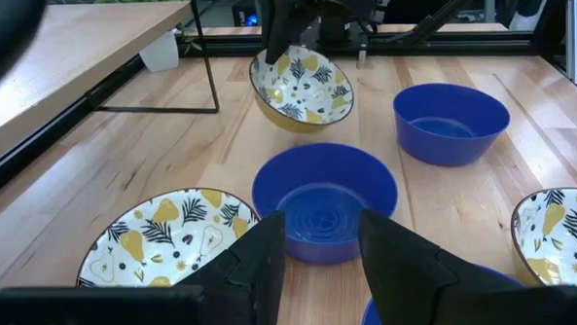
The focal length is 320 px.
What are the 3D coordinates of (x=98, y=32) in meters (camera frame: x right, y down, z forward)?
(-0.181, -0.124, 0.304)

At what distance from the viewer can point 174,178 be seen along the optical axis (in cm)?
35.7

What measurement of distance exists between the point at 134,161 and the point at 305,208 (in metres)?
0.226

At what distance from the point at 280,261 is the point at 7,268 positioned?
31.5cm

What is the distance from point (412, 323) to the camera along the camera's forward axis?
6.8 centimetres

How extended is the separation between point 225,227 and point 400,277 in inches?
7.86

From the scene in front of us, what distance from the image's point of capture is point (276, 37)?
0.350 metres

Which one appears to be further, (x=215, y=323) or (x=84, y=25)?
(x=84, y=25)

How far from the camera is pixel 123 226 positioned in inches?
9.31

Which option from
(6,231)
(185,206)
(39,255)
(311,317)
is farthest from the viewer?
(6,231)

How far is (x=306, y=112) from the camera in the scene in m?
0.374

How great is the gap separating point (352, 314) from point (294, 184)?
135mm

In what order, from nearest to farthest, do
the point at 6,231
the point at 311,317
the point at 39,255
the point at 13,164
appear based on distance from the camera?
the point at 311,317 < the point at 39,255 < the point at 6,231 < the point at 13,164

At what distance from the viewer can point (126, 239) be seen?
0.778 ft

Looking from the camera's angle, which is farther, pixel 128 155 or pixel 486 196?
pixel 128 155

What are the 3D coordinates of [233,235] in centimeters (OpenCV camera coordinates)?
(-4.4, 5.9, 25.2)

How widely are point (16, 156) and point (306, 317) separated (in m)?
0.396

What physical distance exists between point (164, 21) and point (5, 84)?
0.524 feet

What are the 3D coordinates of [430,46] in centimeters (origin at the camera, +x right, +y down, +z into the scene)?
(25.9, -21.1, 56.9)

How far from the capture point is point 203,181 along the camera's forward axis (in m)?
0.350

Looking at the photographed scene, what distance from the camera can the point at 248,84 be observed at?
1.767ft

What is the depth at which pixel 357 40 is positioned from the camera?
58.9 cm

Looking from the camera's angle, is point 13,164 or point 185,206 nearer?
point 185,206
